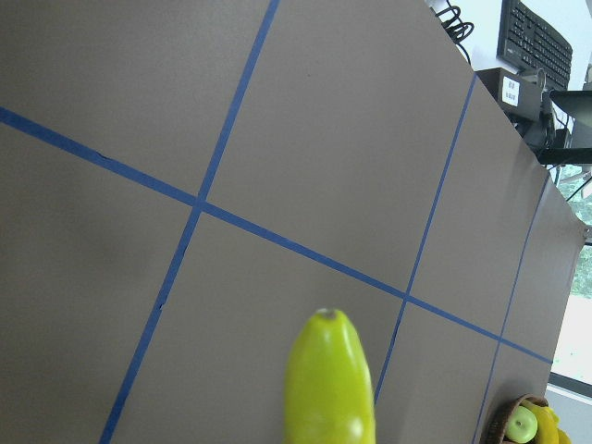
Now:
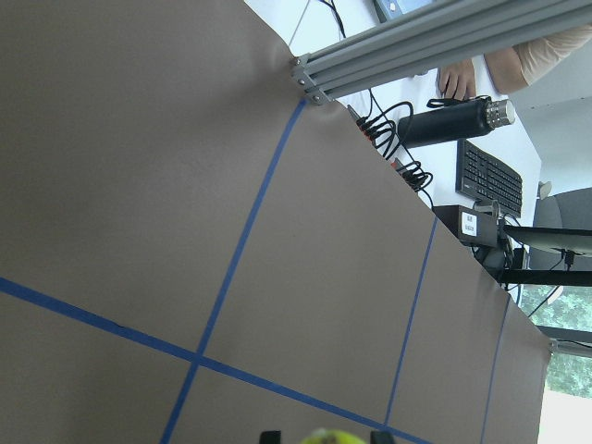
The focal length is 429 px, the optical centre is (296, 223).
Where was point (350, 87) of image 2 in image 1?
out of view
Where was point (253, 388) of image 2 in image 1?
[265, 242]
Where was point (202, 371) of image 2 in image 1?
[204, 217]
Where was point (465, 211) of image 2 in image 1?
[508, 76]
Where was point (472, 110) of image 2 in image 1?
out of view
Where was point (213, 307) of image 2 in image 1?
[214, 148]
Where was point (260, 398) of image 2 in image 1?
[272, 253]
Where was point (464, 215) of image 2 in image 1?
[506, 80]
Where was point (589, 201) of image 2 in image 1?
out of view
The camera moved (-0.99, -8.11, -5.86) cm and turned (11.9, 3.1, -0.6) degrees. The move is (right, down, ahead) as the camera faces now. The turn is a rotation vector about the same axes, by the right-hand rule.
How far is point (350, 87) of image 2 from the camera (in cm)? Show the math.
In image 1: out of view, so can't triangulate
Depth ≈ 55.6 cm
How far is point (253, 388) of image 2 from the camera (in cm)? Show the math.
In image 1: (265, 242)
Lens distortion: small
Corrected for the turn = (265, 242) rotated by (-11.9, -3.1, 0.6) degrees = (239, 333)
Shift in y = 333 - 388 = -55 px
Pixels from centre = 333 - 223 = 110 px
Depth = (focal length × move down - pixels from centre × move ahead) / shift = (429 × (-8.11) - 110 × (-5.86)) / (-55) = (-3479.19 - (-644.6)) / (-55) = -2834.59 / (-55) = 51.5 cm
